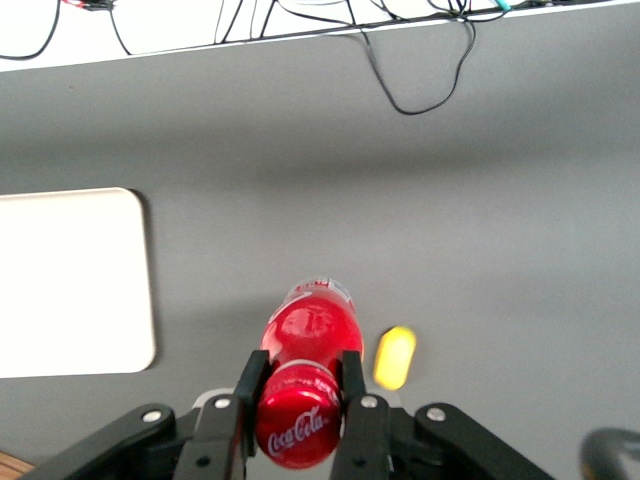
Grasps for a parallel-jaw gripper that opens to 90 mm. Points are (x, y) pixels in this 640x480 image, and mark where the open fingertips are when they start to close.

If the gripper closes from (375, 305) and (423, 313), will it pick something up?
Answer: No

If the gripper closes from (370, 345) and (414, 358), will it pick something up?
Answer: Yes

